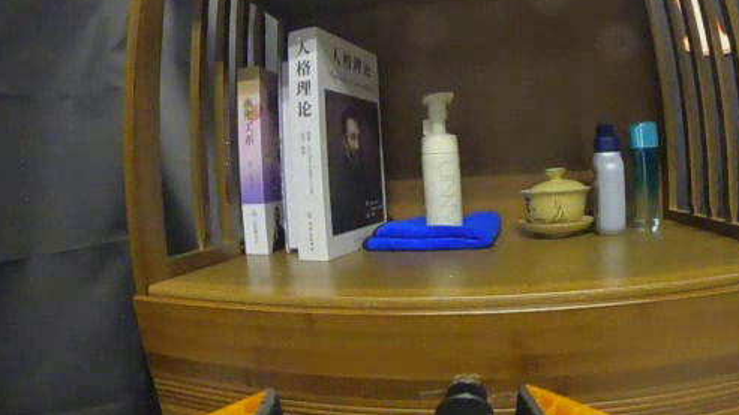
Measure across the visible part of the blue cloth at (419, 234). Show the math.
Actual size ≈ 14.1 cm
Opposite edges: (367, 239), (500, 228)
Apparent size = √((500 − 367)² + (239 − 228)²) = 133 px
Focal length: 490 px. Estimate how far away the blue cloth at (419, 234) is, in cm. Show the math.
Distance = focal length × actual size ÷ apparent size = 490 × 14.1 ÷ 133 = 51.9 cm
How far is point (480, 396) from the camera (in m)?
0.255
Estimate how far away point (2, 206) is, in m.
0.677
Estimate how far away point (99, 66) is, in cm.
89.2
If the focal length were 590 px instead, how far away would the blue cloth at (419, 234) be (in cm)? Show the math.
Distance = focal length × actual size ÷ apparent size = 590 × 14.1 ÷ 133 = 62.5 cm
